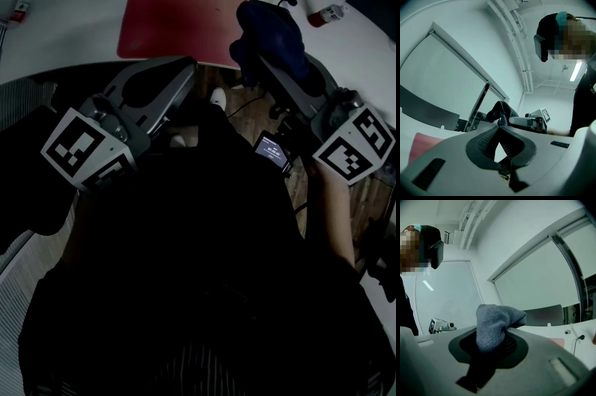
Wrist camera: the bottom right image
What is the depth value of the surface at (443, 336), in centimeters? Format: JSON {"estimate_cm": 4}
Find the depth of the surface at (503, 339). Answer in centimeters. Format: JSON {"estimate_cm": 7}
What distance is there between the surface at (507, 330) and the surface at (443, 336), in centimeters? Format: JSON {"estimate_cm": 9}
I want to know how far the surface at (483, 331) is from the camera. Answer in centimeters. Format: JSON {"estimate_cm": 7}
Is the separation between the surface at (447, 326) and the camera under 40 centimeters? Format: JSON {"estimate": true}
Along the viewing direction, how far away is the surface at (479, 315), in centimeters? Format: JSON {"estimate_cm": 9}
